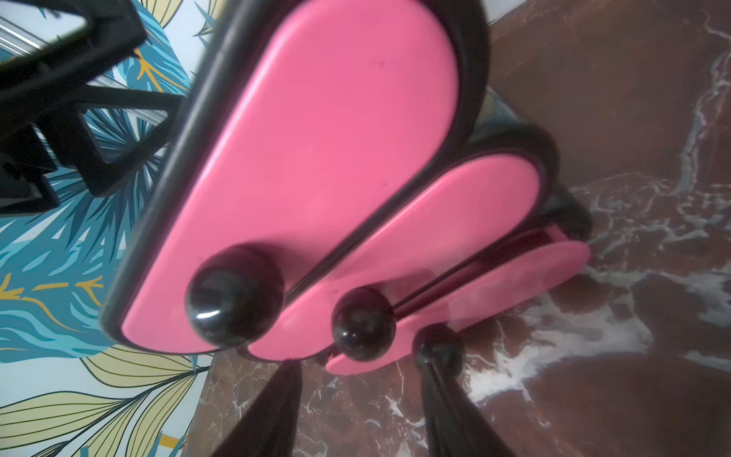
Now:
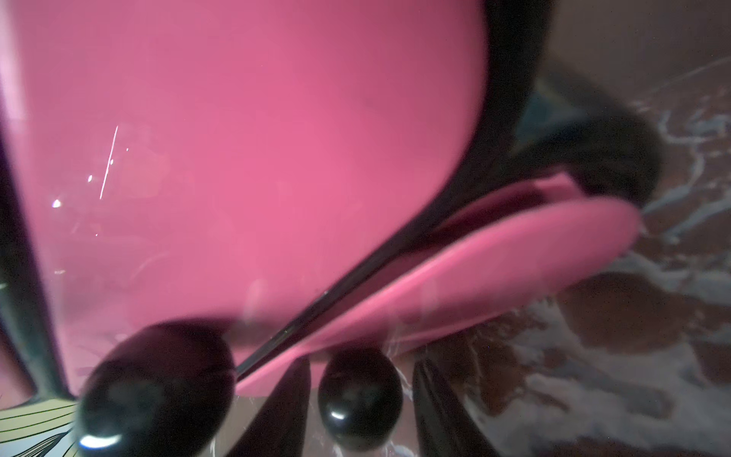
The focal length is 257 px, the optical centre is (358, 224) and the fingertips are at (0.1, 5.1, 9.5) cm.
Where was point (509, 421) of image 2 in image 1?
[523, 358]
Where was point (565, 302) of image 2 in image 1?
[552, 291]
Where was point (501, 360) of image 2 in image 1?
[516, 326]
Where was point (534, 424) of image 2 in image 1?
[537, 356]
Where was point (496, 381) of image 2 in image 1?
[513, 338]
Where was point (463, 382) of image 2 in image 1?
[492, 342]
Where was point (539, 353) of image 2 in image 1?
[538, 318]
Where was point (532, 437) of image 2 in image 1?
[536, 364]
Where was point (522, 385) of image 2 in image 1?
[529, 337]
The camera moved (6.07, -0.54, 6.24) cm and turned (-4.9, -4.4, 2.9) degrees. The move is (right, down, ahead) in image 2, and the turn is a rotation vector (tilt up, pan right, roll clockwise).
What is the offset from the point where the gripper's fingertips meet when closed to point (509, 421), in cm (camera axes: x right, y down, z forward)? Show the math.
In image 1: (523, 358)
Lens distortion: small
With the camera's turn undone = (523, 358) rotated by (4.9, 4.4, -2.9) degrees = (551, 329)
Shift in y = 329 - 421 = -92 px
Pixels from centre = 329 - 224 = 105 px
Depth = (focal length * move down - pixels from centre * move ahead) / shift = (257 * (-0.54) - 105 * 6.24) / (-92) = (-138.78 - 655.2) / (-92) = -793.98 / (-92) = 8.6 cm
Right of the camera ≈ 5.1 cm
Down from the camera ≈ 6.2 cm
Offset = (right, down, depth) - fingertips = (5.1, 6.2, 8.6) - (0.1, 5.1, 9.5) = (5.0, 1.1, -0.9) cm
Would the fingertips close on that exact spot? no
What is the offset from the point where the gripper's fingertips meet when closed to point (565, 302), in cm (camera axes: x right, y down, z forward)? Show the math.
In image 1: (552, 291)
Lens distortion: small, but non-square pixels can throw off triangulation
Depth by eye ≈ 8.0 cm
Right of the camera = (x - centre x) * depth / focal length = (565 - 358) * 8.0 / 257 = 6.4 cm
Down from the camera = (y - centre y) * depth / focal length = (302 - 224) * 8.0 / 257 = 2.4 cm
Offset = (right, down, depth) - fingertips = (6.4, 2.4, 8.0) - (0.1, 5.1, 9.5) = (6.3, -2.7, -1.5) cm
Would the fingertips close on that exact spot? no
